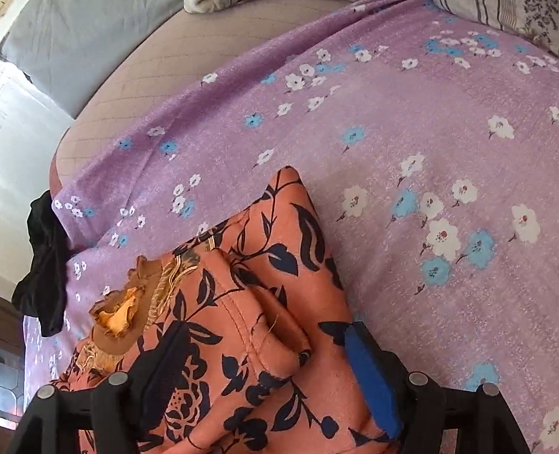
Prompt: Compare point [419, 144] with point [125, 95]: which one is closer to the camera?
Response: Point [419, 144].

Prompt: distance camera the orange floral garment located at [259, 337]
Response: 0.113 m.

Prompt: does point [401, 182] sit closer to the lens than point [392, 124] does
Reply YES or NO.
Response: YES.

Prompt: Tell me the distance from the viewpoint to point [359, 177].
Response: 0.199 m.

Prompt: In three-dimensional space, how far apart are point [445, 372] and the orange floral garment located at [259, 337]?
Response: 0.099 m.

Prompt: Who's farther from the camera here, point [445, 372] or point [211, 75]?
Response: Point [211, 75].

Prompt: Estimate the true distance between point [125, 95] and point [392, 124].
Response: 0.404 m.

